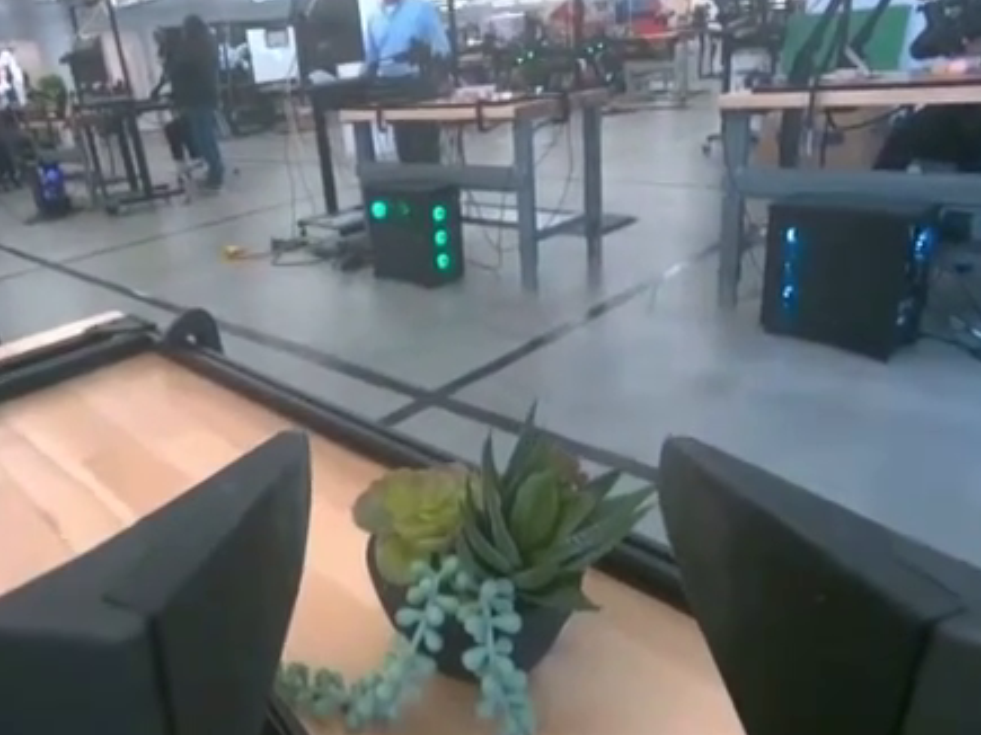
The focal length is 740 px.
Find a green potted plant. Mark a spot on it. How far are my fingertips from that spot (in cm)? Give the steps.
Where the fingertips would meet: pixel (489, 485), depth ≈ 10.9 cm
Green potted plant: pixel (492, 535), depth ≈ 30.0 cm
Forward = object depth - fingertip depth = 30.0 - 10.9 = 19.1 cm
Right of the fingertips ≈ 2.0 cm
Down from the fingertips ≈ 5.3 cm
Distance = √(forward² + right² + down²) = √(19.1² + 2.0² + 5.3²) = 19.9 cm
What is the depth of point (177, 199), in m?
4.91
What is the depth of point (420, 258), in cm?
341.5
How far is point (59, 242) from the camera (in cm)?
448.8
